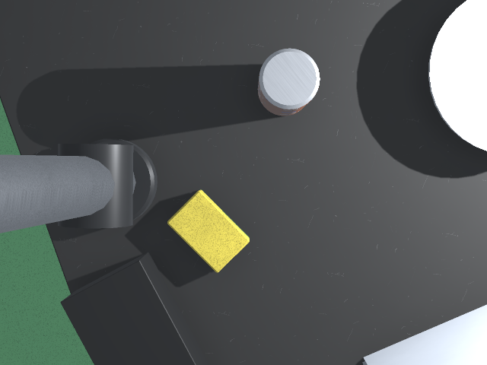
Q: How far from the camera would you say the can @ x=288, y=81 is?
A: 74cm.
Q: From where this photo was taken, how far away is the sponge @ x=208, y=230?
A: 84cm.
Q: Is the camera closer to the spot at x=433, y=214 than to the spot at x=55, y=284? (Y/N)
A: Y.
